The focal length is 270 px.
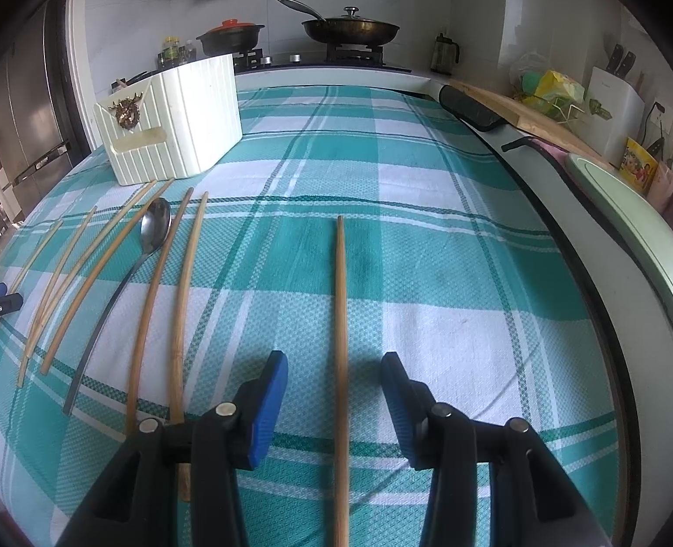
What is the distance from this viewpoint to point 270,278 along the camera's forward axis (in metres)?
0.155

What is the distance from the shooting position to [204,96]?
204 millimetres

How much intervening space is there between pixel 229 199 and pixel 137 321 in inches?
5.03

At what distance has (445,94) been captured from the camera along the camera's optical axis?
0.424m

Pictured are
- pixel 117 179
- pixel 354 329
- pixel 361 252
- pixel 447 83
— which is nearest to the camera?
pixel 354 329

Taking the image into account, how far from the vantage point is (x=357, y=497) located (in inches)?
3.17

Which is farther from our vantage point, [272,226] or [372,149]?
[372,149]

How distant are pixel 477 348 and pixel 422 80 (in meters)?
0.677

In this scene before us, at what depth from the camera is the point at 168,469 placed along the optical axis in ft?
0.162

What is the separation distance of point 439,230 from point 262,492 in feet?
0.645

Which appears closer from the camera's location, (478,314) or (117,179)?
(478,314)

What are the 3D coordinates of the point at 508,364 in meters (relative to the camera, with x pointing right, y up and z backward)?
(0.094, -0.048, -0.118)

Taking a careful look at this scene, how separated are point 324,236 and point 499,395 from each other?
0.474 ft

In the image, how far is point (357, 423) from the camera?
103 mm

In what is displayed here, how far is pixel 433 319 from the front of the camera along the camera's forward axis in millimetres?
138

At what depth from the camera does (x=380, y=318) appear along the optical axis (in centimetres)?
13.9

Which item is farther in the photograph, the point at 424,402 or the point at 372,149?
the point at 372,149

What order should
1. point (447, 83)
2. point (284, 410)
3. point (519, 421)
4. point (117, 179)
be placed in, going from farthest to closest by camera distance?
1. point (447, 83)
2. point (117, 179)
3. point (284, 410)
4. point (519, 421)

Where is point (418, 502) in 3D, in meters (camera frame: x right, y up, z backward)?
(0.035, -0.094, -0.077)

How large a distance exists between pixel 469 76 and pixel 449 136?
0.658m

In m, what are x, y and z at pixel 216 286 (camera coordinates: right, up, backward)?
(-0.073, -0.007, -0.151)

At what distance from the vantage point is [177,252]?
0.561 feet

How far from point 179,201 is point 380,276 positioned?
198mm
